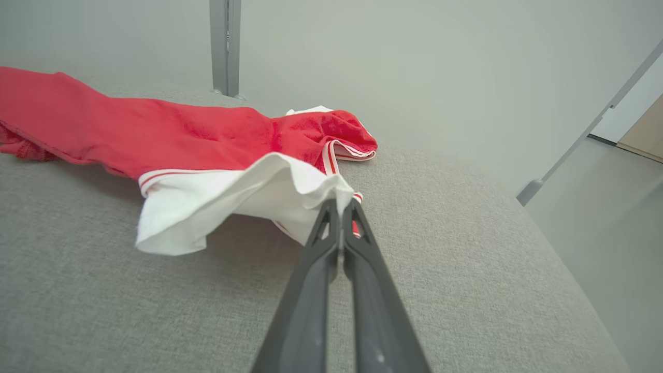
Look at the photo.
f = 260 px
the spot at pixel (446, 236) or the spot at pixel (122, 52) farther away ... spot at pixel (122, 52)
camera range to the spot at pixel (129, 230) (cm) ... 18.8
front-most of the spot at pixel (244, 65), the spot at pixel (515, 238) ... spot at pixel (515, 238)
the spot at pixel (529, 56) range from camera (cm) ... 59.0
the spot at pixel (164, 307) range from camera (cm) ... 15.9
